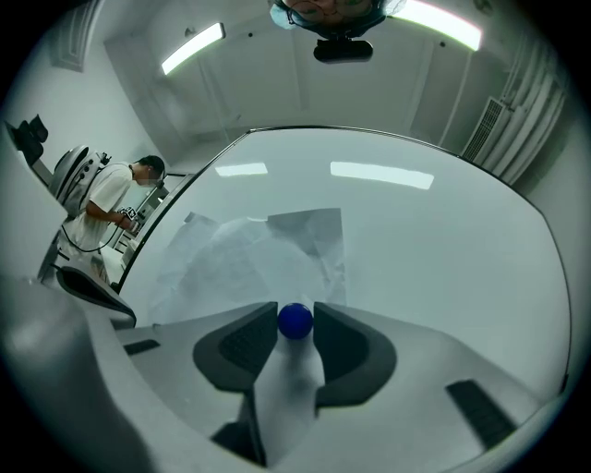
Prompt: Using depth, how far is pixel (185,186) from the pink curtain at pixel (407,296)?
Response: There isn't a pink curtain in this view.

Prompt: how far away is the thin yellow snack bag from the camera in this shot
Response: I don't see any thin yellow snack bag in this image.

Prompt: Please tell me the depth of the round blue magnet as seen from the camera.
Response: 4.0 inches, roughly.

